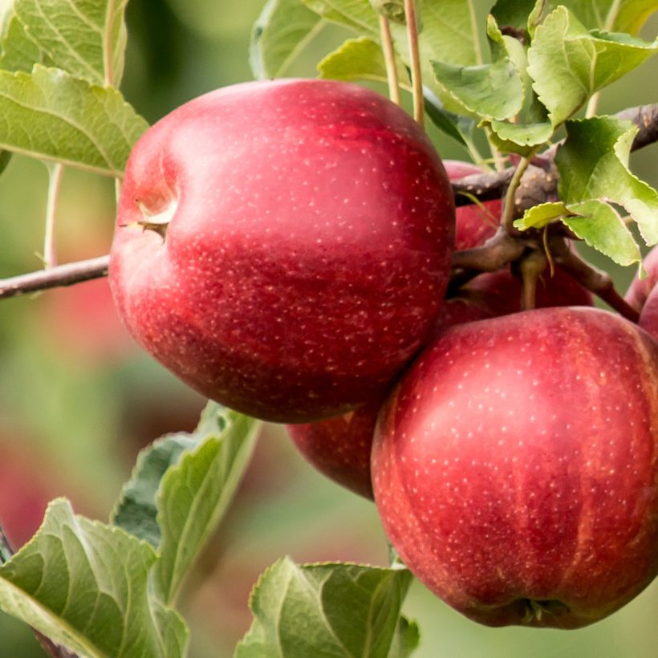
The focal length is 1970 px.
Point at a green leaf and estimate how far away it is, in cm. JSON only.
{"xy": [200, 492], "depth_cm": 49.2}
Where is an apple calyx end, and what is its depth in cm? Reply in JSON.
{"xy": [542, 611], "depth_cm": 42.7}
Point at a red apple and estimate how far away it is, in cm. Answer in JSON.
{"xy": [283, 245], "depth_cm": 40.2}
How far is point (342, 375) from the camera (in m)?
0.41
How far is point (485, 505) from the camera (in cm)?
40.3
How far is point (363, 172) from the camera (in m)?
0.41
